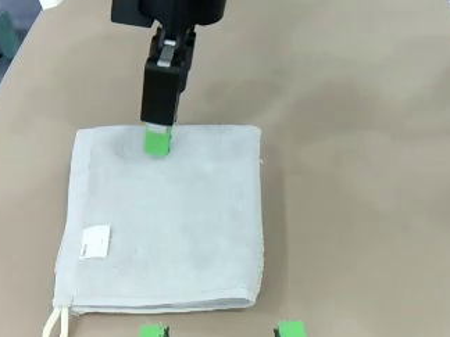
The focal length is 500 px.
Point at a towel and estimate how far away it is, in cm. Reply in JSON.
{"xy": [163, 235], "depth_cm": 44.1}
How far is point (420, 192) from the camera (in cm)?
45.9
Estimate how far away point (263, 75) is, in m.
0.554
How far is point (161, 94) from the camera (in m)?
0.390
